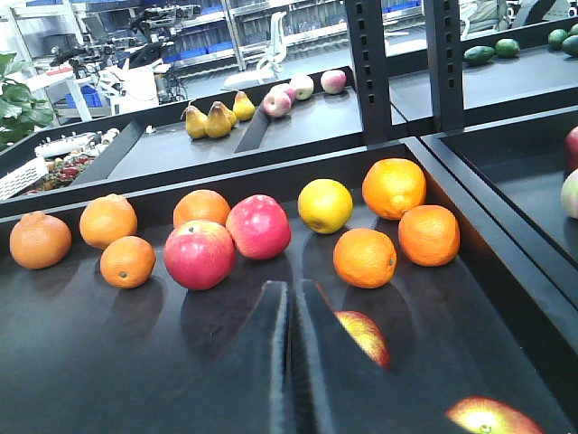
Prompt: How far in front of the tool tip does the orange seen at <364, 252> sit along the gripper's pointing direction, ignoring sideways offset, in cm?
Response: 35.9 centimetres

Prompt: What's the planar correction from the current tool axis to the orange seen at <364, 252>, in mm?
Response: Right 93 millimetres / down 168 millimetres

